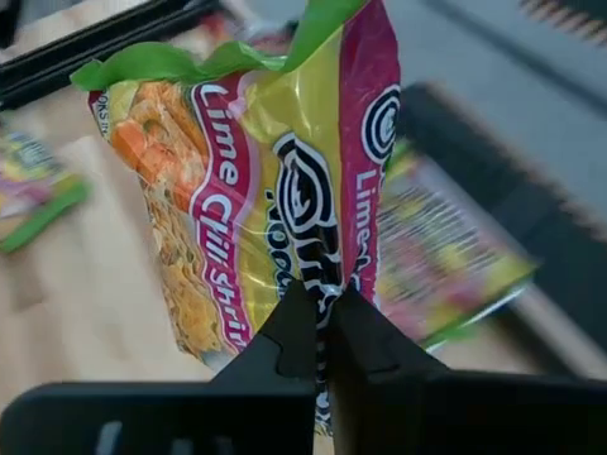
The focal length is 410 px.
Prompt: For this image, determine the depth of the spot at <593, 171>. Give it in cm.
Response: 143.8

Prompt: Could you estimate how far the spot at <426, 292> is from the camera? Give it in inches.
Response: 10.6

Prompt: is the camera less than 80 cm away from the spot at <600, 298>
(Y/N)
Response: Y

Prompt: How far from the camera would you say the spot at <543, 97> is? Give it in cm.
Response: 161.3

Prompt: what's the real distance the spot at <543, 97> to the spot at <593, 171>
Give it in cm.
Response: 35.4

